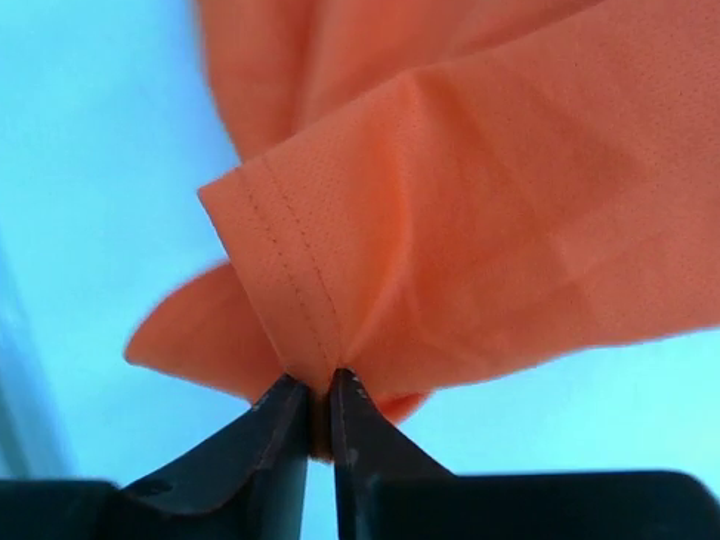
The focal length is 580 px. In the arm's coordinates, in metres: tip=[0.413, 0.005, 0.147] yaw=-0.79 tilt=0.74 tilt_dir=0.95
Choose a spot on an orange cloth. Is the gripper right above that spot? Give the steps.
Orange cloth: at (519, 160)
Spot straight below the gripper: (318, 381)
Gap right in the image ≈ 0.053 m
Gap up in the image ≈ 0.058 m
Image right, in the arm's axes = (cos(yaw), sin(yaw)) = (cos(-0.79), sin(-0.79)) = (0.704, -0.710)
Image up, in the arm's axes = (-sin(yaw), cos(yaw)) = (0.710, 0.704)
Move = gap right × image right + gap up × image up = 0.053 × (0.704, -0.710) + 0.058 × (0.710, 0.704) = (0.078, 0.003) m
Target = tip + move = (0.413, 0.005) + (0.078, 0.003) = (0.491, 0.008) m
Distance to move = √(0.078² + 0.003²) = 0.078 m
Lined up (within 0.02 m)? 0.078 ≥ 0.02, so no
